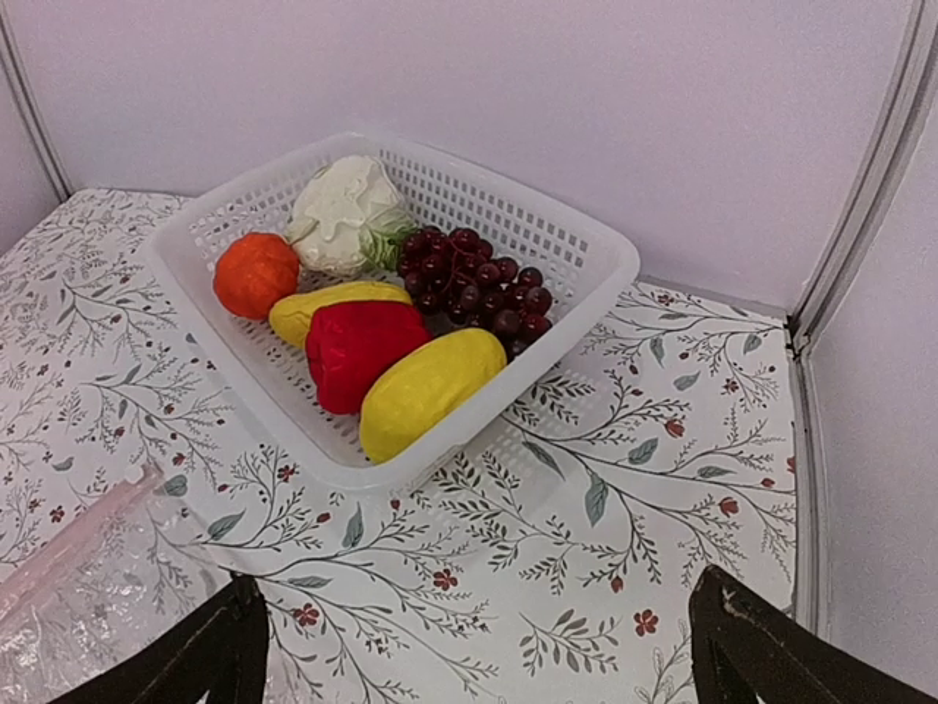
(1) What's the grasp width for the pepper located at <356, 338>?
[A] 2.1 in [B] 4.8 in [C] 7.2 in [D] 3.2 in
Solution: D
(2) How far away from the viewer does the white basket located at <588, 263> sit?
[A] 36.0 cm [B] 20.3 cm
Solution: A
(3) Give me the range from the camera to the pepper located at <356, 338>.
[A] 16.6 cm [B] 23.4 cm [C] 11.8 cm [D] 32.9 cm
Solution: D
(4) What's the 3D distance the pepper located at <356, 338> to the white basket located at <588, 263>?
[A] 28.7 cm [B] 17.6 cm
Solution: B
